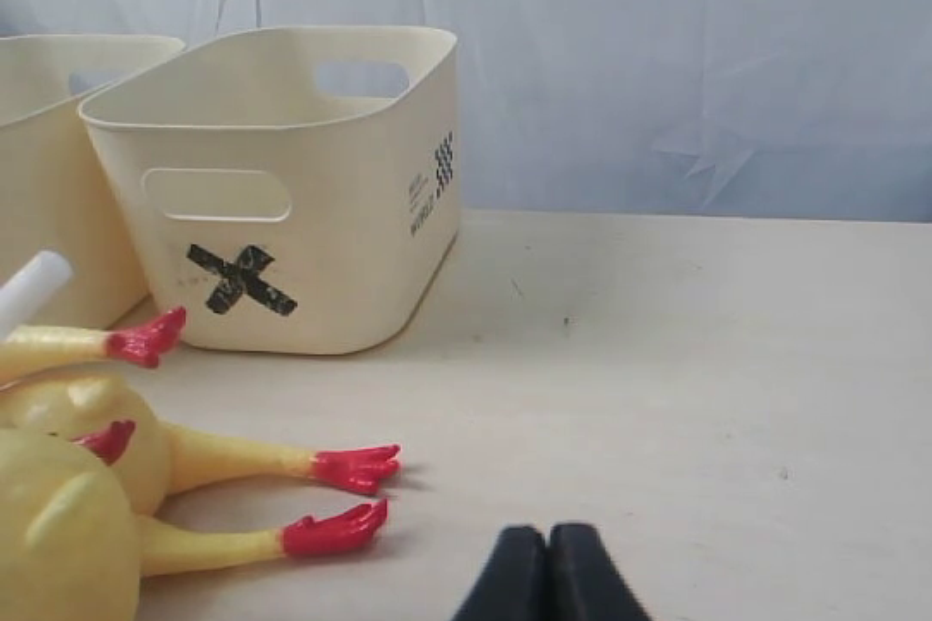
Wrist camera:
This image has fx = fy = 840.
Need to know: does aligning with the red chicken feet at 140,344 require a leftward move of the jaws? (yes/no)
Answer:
yes
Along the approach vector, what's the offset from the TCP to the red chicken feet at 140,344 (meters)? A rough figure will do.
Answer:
Around 0.21 meters forward.
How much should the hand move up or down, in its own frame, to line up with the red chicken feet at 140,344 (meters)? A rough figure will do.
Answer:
The gripper should go 0.04 meters down.
